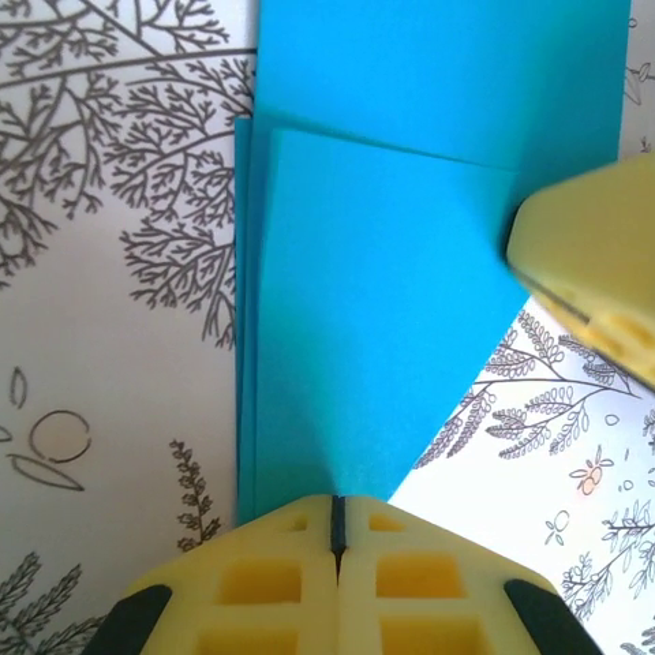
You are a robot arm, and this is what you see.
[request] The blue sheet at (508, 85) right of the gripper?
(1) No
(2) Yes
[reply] (2) Yes
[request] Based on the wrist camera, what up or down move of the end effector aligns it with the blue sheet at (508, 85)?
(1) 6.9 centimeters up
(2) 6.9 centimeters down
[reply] (1) 6.9 centimeters up
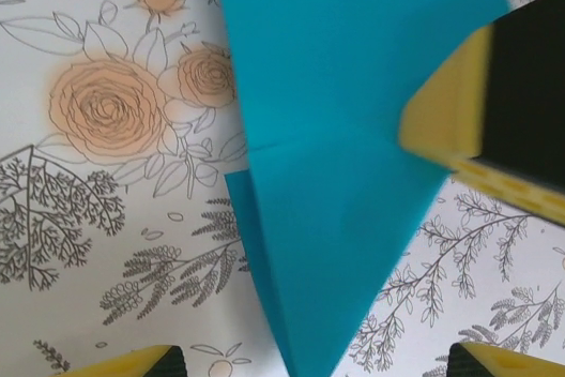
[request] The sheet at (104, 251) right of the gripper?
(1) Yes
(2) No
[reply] (2) No
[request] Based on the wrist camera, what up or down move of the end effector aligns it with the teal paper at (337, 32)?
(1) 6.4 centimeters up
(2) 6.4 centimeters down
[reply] (1) 6.4 centimeters up
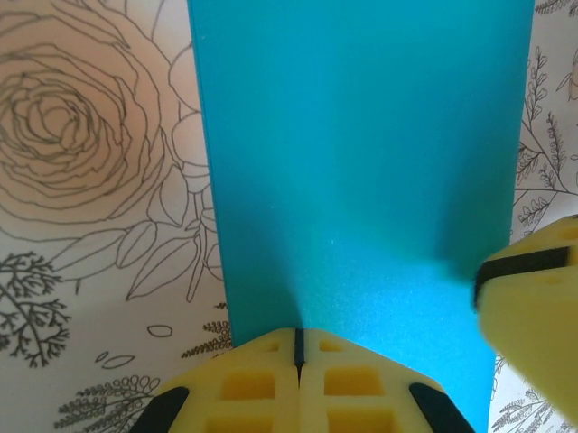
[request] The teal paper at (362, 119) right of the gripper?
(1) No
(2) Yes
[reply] (2) Yes
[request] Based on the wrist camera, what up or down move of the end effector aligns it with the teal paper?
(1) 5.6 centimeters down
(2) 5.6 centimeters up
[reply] (2) 5.6 centimeters up
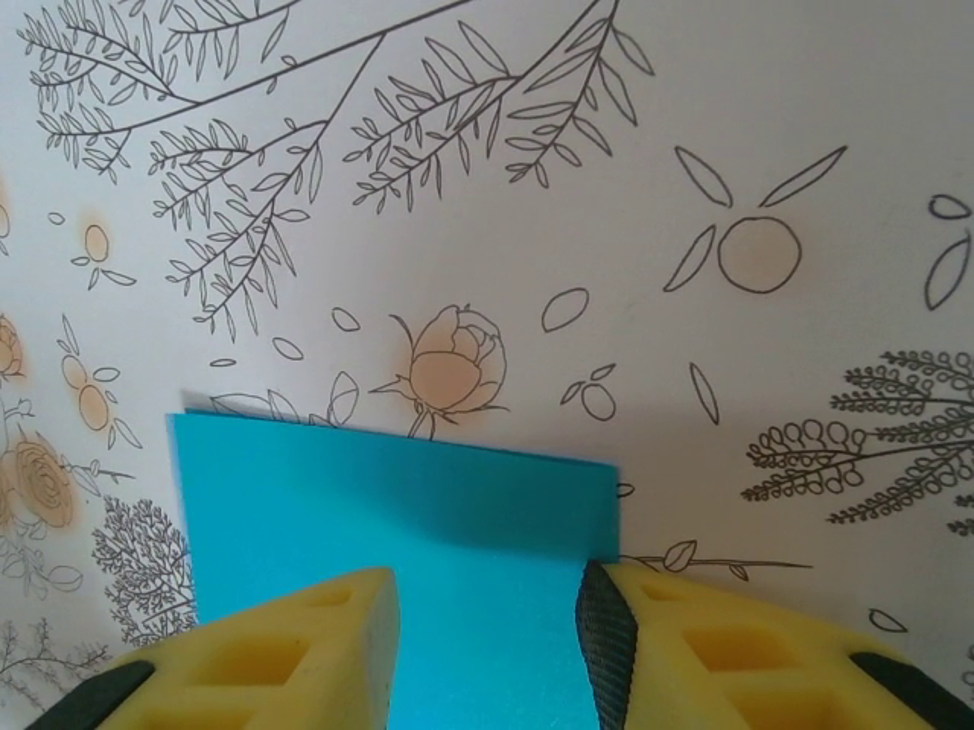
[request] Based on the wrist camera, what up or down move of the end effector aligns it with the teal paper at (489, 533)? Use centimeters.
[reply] 0.5 centimeters up.
